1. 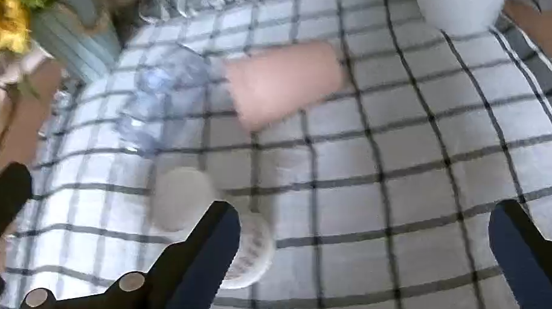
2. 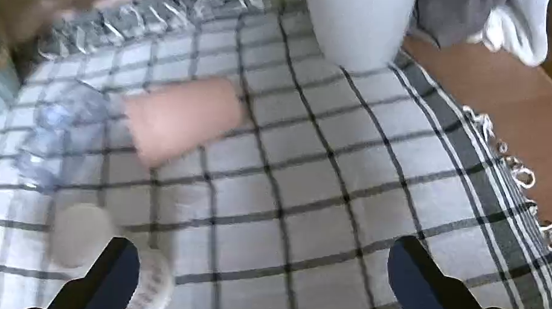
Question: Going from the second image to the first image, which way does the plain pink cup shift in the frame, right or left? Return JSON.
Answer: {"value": "right"}

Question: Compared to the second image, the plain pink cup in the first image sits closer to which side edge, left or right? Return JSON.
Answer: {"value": "right"}

